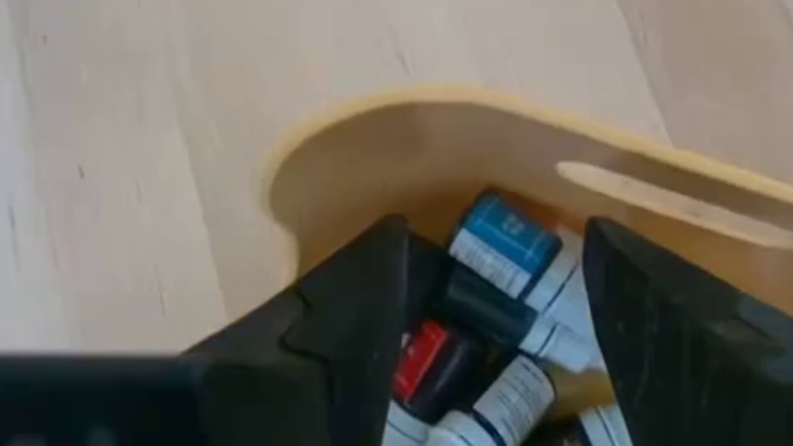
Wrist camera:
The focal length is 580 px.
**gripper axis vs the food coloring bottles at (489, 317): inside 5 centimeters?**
yes

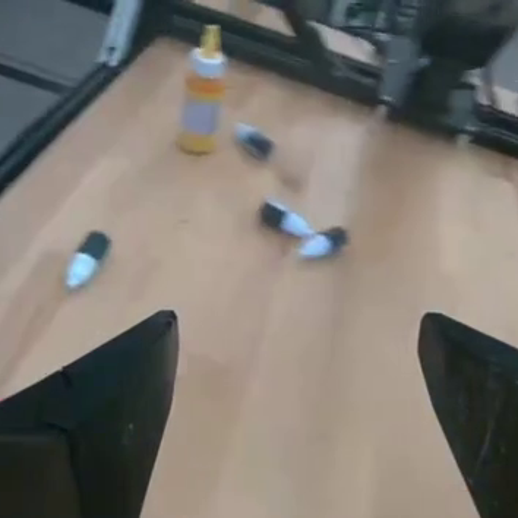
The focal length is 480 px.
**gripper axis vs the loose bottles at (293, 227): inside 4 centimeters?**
no

